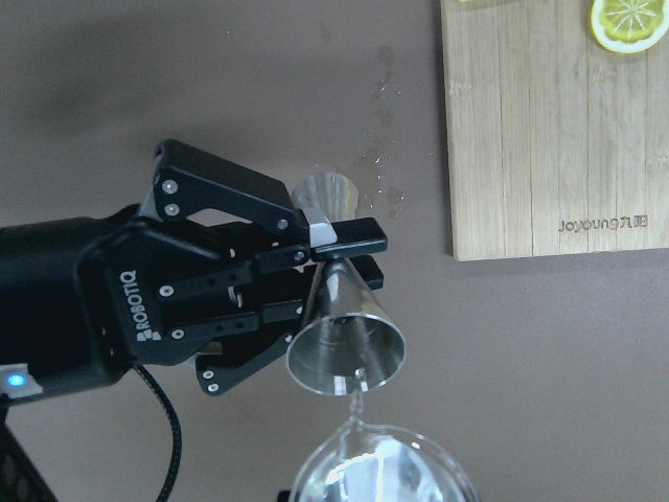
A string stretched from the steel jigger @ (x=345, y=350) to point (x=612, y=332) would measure 339mm.
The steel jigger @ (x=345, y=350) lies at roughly 196mm from the camera.
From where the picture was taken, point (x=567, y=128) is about 390mm away.
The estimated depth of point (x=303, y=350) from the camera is 189mm.
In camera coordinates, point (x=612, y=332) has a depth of 430mm.
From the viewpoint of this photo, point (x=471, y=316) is 440mm away.
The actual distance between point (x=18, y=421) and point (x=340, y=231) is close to 478mm.
